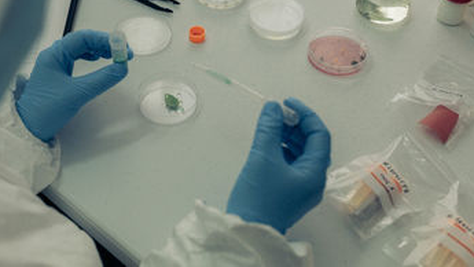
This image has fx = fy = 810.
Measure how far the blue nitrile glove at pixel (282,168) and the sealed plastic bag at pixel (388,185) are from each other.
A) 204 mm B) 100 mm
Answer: B
